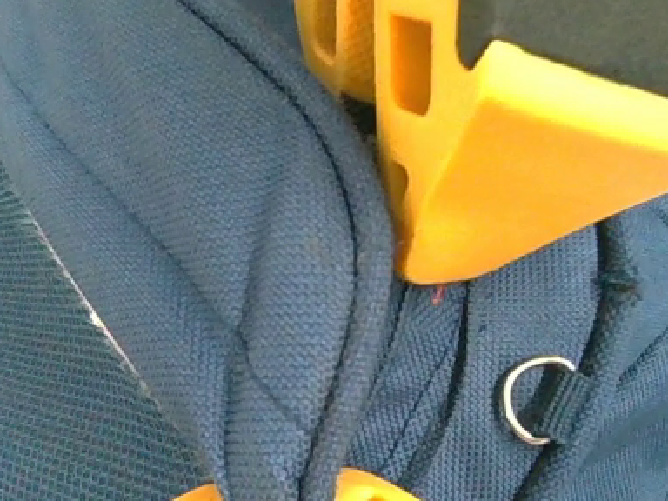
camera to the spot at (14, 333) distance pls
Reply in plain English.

Looks like 133mm.

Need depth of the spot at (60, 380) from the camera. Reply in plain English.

It's 125mm away.

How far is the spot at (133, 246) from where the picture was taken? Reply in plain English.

The camera is 99mm from the spot at (133, 246).

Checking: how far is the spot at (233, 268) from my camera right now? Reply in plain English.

It's roughly 88mm from the lens.

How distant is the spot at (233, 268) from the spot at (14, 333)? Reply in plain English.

Around 70mm.

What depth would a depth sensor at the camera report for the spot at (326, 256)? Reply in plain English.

Roughly 83mm.

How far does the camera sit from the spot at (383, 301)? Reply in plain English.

It's 84mm away.

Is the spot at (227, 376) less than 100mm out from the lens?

Yes.

